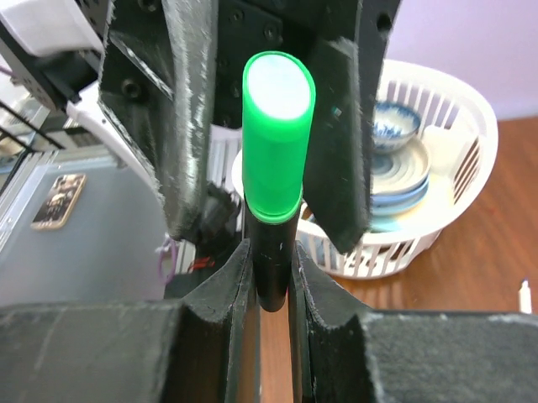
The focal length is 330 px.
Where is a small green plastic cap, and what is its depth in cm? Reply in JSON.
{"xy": [279, 88], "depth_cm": 6.6}
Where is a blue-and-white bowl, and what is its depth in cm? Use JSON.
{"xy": [397, 122], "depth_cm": 61.3}
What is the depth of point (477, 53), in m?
0.64
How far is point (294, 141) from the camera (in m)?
0.07
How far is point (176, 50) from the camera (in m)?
0.08
